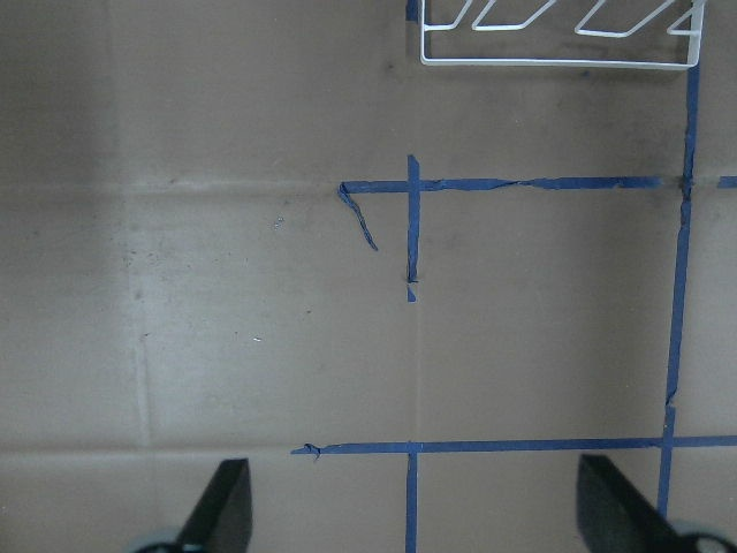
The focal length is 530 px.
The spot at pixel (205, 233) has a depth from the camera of 46.8 centimeters.
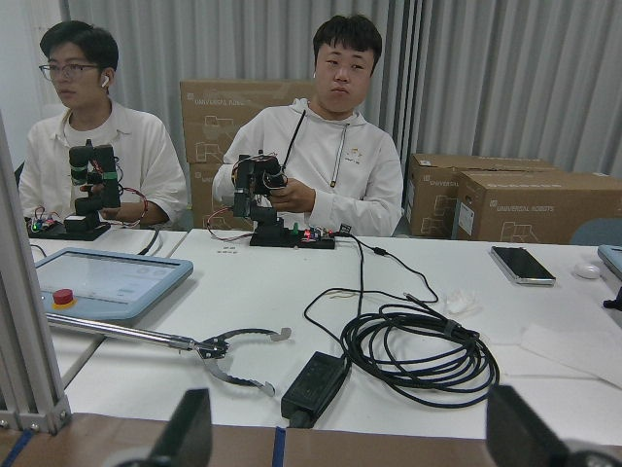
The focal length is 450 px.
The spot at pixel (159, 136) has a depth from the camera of 143.3 centimeters.
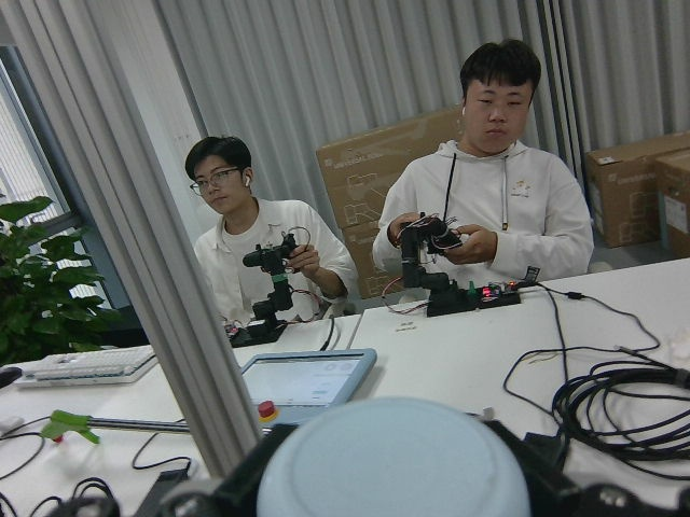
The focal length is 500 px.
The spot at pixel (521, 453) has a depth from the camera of 14.0 centimeters.
